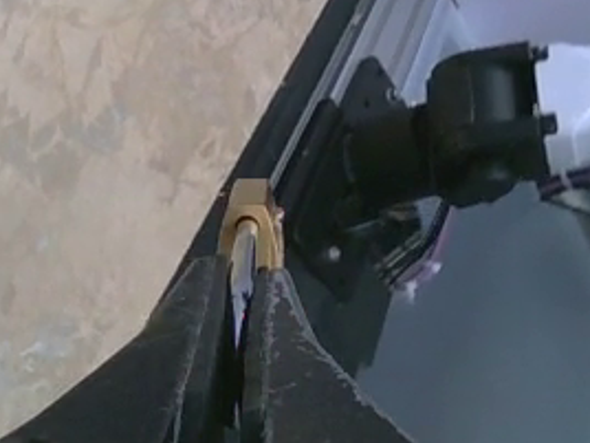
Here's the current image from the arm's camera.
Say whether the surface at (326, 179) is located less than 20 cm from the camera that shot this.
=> no
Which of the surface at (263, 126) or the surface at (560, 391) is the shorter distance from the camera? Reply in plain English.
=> The closer one is the surface at (263, 126).
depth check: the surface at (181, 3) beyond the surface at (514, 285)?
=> no
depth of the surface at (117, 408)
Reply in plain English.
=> That's 8.4 cm.
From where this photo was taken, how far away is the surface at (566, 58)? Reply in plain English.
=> The depth is 50.3 cm.
